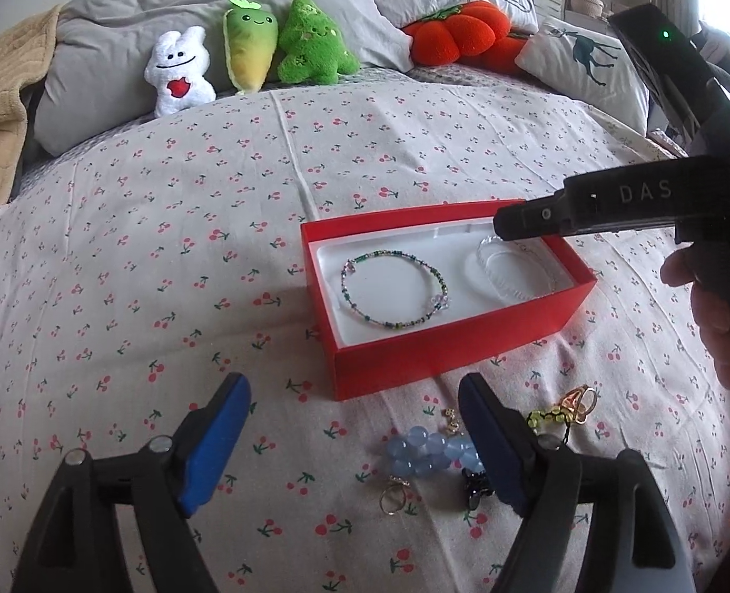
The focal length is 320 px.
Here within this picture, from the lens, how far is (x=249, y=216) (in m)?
0.266

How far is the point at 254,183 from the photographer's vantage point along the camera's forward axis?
0.306 metres

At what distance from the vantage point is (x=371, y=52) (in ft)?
1.925

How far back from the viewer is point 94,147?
0.298m

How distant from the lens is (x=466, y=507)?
0.139m

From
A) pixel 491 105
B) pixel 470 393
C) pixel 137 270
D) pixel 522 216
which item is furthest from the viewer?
pixel 491 105

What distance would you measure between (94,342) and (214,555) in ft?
0.583

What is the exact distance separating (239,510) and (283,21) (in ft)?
2.332

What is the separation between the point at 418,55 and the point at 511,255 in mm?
730

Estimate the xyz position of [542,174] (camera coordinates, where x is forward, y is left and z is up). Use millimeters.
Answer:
(359, -235, 159)

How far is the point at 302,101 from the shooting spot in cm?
36.8

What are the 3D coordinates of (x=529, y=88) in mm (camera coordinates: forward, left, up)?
(599, -409, 507)

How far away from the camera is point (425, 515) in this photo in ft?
0.451

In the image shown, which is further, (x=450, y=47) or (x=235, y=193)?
(x=450, y=47)

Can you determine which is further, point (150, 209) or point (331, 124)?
point (331, 124)

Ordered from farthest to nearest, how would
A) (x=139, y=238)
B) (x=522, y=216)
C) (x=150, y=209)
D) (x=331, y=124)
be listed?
(x=331, y=124) > (x=150, y=209) > (x=139, y=238) > (x=522, y=216)

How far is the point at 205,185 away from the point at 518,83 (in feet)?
2.523

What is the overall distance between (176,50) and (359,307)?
56.4cm

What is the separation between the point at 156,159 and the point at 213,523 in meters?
0.370

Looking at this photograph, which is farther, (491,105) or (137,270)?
(491,105)

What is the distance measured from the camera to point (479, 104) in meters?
0.445

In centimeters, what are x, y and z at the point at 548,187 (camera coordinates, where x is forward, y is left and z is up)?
(33.7, -22.7, 13.2)

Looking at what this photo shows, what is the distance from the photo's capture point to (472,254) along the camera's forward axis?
21.2 centimetres
